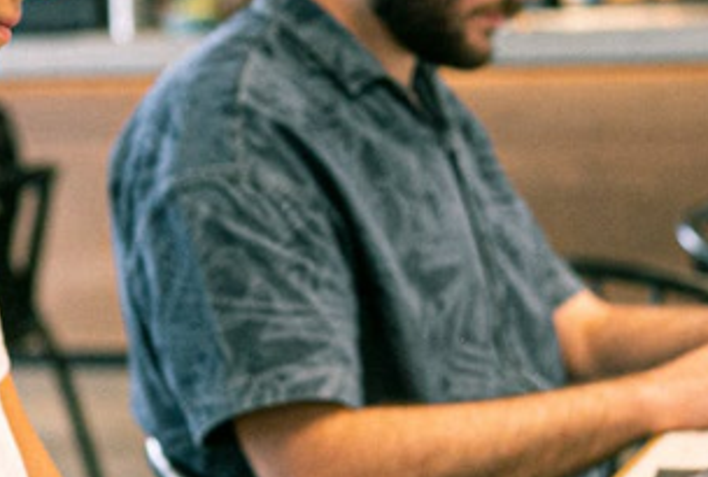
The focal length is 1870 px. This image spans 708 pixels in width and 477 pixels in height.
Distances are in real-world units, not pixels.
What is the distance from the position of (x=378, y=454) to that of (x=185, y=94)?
436 millimetres

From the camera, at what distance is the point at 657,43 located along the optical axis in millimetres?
4792

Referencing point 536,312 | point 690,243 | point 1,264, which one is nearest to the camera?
point 536,312

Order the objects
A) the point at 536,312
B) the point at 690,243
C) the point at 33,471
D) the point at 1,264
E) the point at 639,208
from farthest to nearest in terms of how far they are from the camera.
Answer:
the point at 639,208, the point at 1,264, the point at 690,243, the point at 536,312, the point at 33,471

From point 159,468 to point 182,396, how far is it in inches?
6.9

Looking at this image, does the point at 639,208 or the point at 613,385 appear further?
the point at 639,208

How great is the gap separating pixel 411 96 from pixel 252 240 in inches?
14.8

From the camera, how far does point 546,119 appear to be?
4.95 metres

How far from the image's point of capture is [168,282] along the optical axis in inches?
73.4

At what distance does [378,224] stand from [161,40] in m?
3.49

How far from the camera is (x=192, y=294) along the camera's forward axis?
1836 millimetres

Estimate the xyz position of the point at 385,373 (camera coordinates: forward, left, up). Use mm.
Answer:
(1990, -34, -143)

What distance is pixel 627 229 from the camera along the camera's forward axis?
4973mm

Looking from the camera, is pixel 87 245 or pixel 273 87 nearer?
pixel 273 87

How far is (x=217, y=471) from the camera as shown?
1954 mm

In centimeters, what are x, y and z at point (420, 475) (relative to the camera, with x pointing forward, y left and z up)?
(184, -7, -23)

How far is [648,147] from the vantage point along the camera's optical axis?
4.87 m

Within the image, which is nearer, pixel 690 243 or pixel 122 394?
pixel 690 243

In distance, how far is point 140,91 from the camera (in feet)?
17.7

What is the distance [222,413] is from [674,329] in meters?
0.78

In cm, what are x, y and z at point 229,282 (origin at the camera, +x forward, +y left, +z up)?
(182, 12, -4)

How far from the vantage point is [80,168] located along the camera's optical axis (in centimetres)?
556

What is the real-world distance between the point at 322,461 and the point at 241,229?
0.79ft
